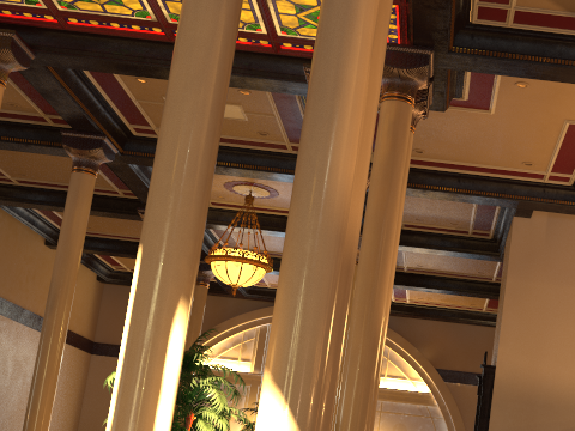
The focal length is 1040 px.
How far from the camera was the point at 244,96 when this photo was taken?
569 inches

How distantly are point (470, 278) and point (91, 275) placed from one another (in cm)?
1037

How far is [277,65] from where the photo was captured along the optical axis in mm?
12871

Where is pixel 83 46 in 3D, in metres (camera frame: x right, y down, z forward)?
(-2.38, -1.97, 13.25)

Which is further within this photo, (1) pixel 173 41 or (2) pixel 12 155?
(2) pixel 12 155

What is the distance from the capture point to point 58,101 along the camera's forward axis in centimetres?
1495

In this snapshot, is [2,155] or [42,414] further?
[2,155]

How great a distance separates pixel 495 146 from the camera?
1470 cm

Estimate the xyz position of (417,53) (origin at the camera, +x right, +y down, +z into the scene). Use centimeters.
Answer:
(138, -172, 1125)

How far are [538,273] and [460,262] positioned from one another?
536 centimetres

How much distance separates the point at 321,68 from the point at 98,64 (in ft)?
24.7

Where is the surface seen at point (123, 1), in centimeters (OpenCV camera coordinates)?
(-176, -231, 1222)

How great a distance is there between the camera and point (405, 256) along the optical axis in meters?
22.0

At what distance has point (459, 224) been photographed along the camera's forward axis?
18957 mm

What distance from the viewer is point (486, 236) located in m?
19.5

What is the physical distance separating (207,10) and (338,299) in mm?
1944

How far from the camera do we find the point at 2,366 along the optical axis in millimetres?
23299

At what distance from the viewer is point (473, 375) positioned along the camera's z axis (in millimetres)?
27187

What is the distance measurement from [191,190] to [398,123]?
5341 mm

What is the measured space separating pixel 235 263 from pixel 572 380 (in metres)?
6.03

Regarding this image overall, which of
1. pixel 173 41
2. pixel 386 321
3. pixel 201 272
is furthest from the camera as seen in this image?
pixel 201 272

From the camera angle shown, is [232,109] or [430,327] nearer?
[232,109]

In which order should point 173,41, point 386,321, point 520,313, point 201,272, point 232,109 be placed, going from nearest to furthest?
point 386,321, point 173,41, point 232,109, point 520,313, point 201,272
